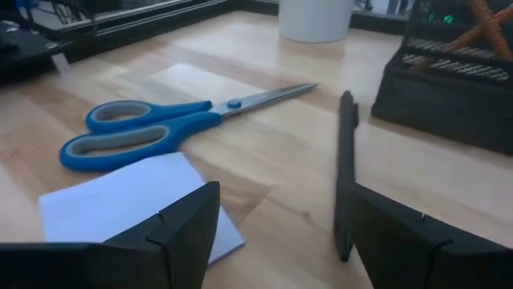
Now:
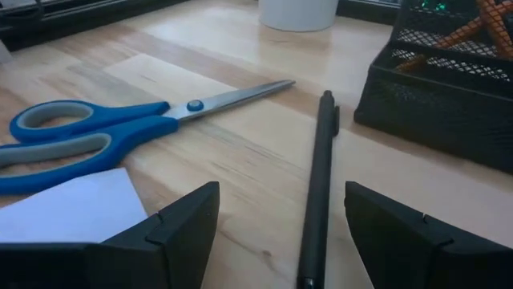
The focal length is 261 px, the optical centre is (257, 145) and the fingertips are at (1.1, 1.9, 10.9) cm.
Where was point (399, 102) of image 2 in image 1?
[410, 99]
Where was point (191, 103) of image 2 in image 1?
[231, 102]
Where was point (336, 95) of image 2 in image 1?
[354, 95]
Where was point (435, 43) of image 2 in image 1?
[441, 48]
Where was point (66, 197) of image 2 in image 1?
[137, 174]
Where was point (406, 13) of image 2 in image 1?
[414, 24]
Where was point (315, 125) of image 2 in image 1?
[337, 119]
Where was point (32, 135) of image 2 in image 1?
[104, 126]
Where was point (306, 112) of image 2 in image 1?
[329, 109]
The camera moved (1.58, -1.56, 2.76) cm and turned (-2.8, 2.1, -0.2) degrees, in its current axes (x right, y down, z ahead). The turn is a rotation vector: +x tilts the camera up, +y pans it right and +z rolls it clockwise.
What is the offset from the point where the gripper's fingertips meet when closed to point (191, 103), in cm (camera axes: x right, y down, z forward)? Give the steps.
Match in image 1: (231, 102)
Lens distortion: small
Without the rotation = (231, 102) rotated by (2.8, -2.1, 0.2) degrees = (221, 88)
Shift in x = 221 − 191 = 30 px
Pixels from centre = 221 − 257 = -36 px
Depth = (focal length × move right − pixels from centre × move ahead) / shift = (261 × 1.58 − (-36) × 2.76) / 30 = (412.38 − (-99.36)) / 30 = 511.74 / 30 = 17.1 cm
Right of the camera = (x − centre x) × depth / focal length = (191 − 257) × 17.1 / 261 = -4.3 cm
Down from the camera = (y − centre y) × depth / focal length = (103 − 145) × 17.1 / 261 = -2.8 cm
Offset = (right, down, depth) − fingertips = (-4.3, -2.8, 17.1) − (1.1, 1.9, 10.9) = (-5.4, -4.7, 6.2) cm
Between the fingers? no
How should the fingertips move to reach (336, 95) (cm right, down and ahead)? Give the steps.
Match in image 1: (354, 95)
Lens distortion: small
Without the rotation = (354, 95) rotated by (2.8, -2.1, 0.2) degrees = (344, 83)
Shift in y = 83 − 95 = -12 px
Pixels from centre = 83 − 145 = -62 px
Depth = (focal length × move down − pixels from centre × move ahead) / shift = (261 × (-1.56) − (-62) × 2.76) / (-12) = (-407.16 − (-171.12)) / (-12) = -236.04 / (-12) = 19.7 cm
Right of the camera = (x − centre x) × depth / focal length = (336 − 257) × 19.7 / 261 = 6.0 cm
Down from the camera = (y − centre y) × depth / focal length = (95 − 145) × 19.7 / 261 = -3.8 cm
Offset = (right, down, depth) − fingertips = (6.0, -3.8, 19.7) − (1.1, 1.9, 10.9) = (4.9, -5.7, 8.8) cm
Between the fingers? no
